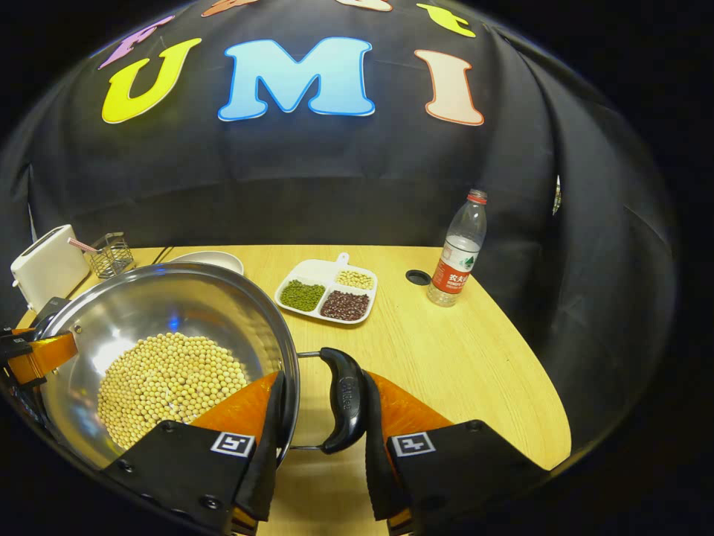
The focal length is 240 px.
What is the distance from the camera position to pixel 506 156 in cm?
52.1

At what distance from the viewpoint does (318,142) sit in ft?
1.541

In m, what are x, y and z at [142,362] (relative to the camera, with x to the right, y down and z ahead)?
(-0.213, 0.109, 0.149)

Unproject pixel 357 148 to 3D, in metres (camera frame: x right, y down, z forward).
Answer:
(0.010, -0.314, 0.493)

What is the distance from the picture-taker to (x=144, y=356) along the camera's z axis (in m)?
0.156

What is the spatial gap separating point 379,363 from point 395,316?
11.3 centimetres

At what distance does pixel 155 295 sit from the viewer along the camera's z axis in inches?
7.34

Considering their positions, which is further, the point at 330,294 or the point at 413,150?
the point at 413,150

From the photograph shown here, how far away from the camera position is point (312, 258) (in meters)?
0.535

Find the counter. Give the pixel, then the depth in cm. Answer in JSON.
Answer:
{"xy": [461, 358], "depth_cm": 31.6}

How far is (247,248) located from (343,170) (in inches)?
12.66

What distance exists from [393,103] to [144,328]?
2.180 ft

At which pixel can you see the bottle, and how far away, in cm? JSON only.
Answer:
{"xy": [458, 249], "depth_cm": 36.5}

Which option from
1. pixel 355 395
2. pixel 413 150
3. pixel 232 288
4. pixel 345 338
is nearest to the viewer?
pixel 355 395

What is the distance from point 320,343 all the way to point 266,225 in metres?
0.384

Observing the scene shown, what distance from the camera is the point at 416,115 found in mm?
455

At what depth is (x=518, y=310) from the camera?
0.728 m

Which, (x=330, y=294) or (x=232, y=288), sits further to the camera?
(x=330, y=294)

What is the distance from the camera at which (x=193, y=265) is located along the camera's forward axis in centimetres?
19.4
